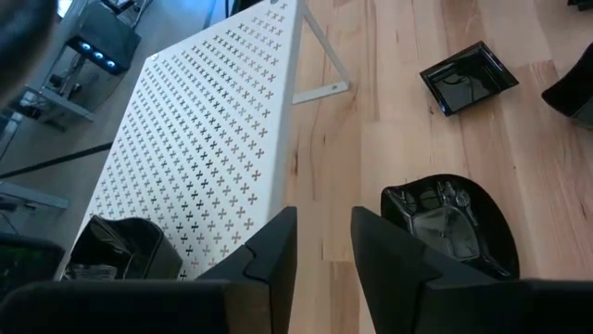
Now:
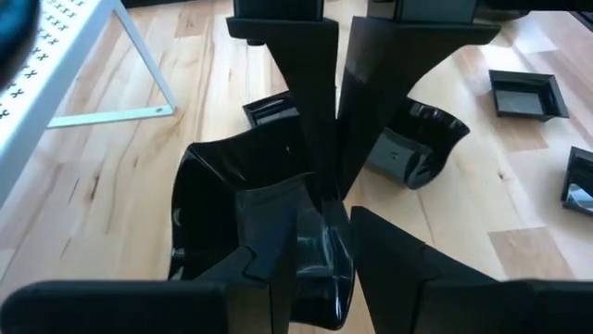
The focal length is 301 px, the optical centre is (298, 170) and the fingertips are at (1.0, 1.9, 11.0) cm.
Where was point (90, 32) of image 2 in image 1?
[295, 44]
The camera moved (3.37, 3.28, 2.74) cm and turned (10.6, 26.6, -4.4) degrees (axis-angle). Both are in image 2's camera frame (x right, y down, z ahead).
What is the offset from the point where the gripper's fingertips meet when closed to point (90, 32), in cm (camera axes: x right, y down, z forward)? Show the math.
Same point in image 1: (295, 44)
Lens distortion: small
With the camera's turn undone = (295, 44) rotated by (-10.6, -26.6, 4.4) degrees = (157, 91)
Parallax in x = 157 - 90 = 67 px
Pixels from centre = 157 - 298 = -141 px
Depth = (focal length * move right - pixels from centre * move ahead) / parallax = (301 * 3.37 - (-141) * 2.74) / 67 = (1014.37 - (-386.34)) / 67 = 1400.71 / 67 = 20.9 cm
Right of the camera ~ -14.7 cm
Down from the camera ~ -9.7 cm
From the fingertips = (right, down, depth) - fingertips = (-14.7, -9.7, 20.9) - (1.0, 1.9, 11.0) = (-15.7, -11.6, 9.9) cm
Would closing now pinch that exact spot? no
